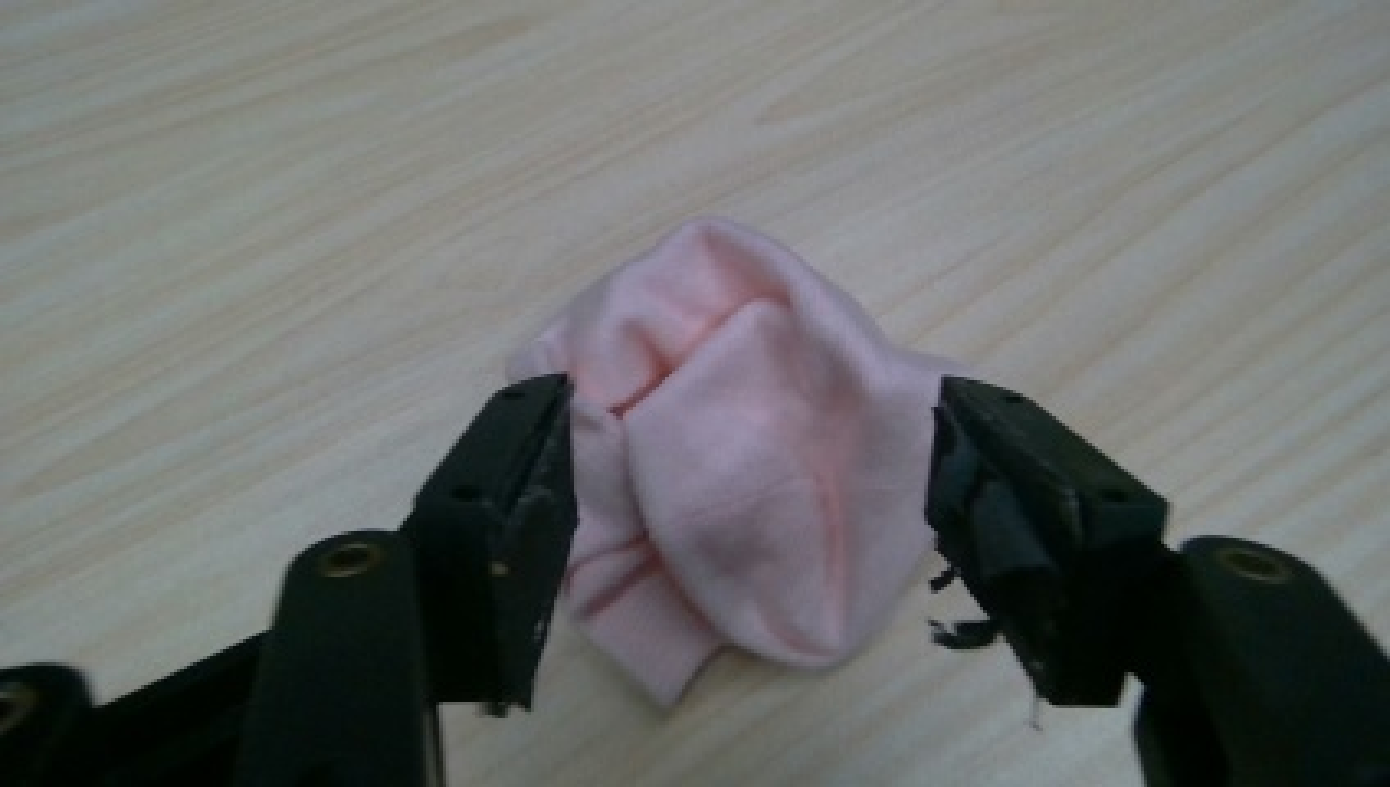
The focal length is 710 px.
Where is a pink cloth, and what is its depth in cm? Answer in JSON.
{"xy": [755, 401], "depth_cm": 11.4}
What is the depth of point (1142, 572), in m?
0.068
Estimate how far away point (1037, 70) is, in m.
0.177
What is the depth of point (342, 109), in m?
0.173
